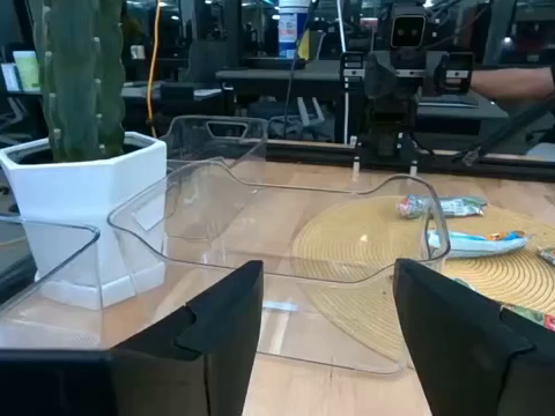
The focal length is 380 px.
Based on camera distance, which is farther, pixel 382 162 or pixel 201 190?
pixel 382 162

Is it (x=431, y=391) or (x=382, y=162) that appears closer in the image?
(x=431, y=391)

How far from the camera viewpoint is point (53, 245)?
33.2 centimetres

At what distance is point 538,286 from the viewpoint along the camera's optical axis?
387mm

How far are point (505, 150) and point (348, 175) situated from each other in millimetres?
346

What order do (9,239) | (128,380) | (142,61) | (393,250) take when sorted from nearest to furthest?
(128,380) → (9,239) → (393,250) → (142,61)

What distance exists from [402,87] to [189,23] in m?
3.136

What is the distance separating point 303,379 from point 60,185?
0.818 feet

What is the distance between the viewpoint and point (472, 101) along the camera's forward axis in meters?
1.080

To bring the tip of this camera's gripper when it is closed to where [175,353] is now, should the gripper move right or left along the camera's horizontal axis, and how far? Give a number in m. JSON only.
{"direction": "left", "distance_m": 0.029}

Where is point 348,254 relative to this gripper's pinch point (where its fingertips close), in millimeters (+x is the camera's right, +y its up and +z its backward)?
(73, -36, -341)

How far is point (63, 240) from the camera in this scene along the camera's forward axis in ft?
1.075

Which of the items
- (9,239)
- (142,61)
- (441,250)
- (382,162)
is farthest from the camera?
(142,61)

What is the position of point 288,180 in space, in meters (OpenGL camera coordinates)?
(0.021, 0.050, -0.689)

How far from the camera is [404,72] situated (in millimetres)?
518

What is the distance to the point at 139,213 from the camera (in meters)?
0.352

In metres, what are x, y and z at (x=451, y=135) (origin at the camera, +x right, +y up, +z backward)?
(0.478, 0.198, -1.012)

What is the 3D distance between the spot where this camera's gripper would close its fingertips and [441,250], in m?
0.179

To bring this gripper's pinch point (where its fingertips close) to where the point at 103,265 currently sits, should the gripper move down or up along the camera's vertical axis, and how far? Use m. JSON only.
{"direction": "down", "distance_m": 0.032}

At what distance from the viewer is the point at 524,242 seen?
425 millimetres

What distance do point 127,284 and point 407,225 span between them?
1.204ft

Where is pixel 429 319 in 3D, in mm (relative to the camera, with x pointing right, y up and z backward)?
(34, -25, -83)

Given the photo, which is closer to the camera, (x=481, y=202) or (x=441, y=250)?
(x=441, y=250)

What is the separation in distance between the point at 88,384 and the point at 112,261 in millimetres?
341

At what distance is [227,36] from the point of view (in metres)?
1.144

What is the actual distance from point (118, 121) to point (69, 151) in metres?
0.051

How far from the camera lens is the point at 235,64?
45.90 inches
